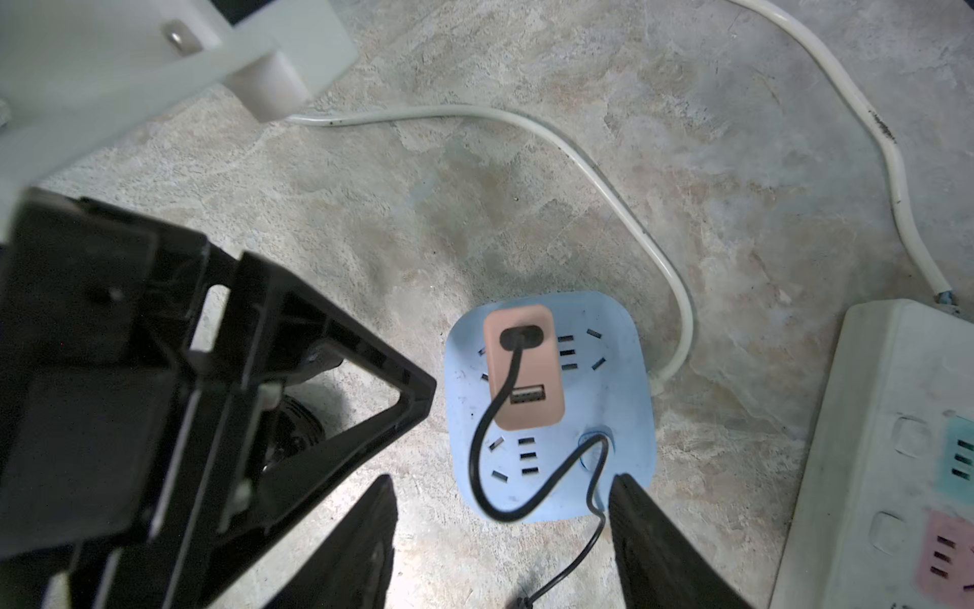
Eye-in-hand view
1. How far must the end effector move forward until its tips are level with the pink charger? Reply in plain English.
Something like 0.032 m.
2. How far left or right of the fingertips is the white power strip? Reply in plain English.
Estimate: 0.175 m right.
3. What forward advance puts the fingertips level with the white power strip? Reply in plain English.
Around 0.059 m forward.
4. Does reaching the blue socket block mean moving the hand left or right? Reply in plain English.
Right!
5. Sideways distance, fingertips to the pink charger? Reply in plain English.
0.010 m right, approximately.
